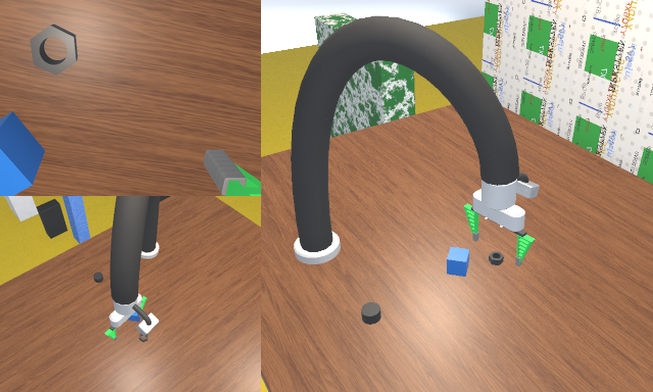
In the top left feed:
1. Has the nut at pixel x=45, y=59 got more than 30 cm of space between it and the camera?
Nope
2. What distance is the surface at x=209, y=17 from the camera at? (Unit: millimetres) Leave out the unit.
161
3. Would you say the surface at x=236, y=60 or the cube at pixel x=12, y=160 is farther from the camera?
surface at x=236, y=60
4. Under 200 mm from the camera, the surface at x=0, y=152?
Yep
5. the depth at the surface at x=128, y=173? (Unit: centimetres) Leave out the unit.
19.4
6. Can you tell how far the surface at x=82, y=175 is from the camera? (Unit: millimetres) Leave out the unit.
189
